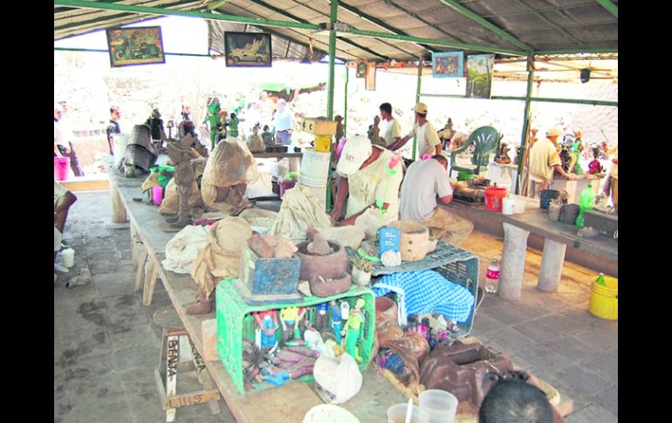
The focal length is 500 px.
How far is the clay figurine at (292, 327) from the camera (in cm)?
232.8
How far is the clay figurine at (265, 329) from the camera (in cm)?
227.3
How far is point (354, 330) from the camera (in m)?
2.32
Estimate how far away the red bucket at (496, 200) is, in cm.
542.2
